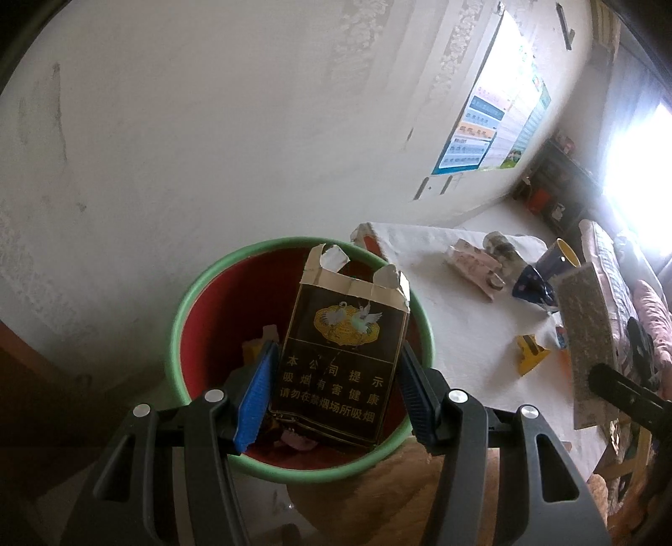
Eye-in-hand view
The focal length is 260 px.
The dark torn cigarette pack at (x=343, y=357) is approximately 0.047 metres in width.
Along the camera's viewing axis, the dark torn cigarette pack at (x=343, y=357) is 0.101 metres out.
